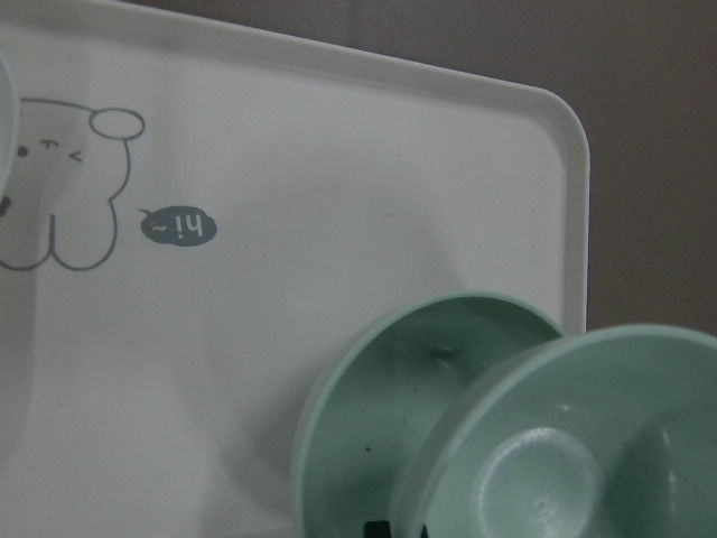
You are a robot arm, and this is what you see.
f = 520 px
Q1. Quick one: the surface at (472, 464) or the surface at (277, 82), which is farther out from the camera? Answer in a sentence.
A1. When the surface at (277, 82) and the surface at (472, 464) are compared by camera distance, the farther is the surface at (277, 82).

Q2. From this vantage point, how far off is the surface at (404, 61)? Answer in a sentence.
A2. The camera sees the surface at (404, 61) at a depth of 240 millimetres.

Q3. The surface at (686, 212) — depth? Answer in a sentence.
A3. The distance between the lens and the surface at (686, 212) is 322 millimetres.

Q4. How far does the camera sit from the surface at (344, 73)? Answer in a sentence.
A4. From the look of it, the surface at (344, 73) is 234 millimetres from the camera.

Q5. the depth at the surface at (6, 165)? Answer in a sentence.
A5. Measured from the camera, the surface at (6, 165) is 175 millimetres away.

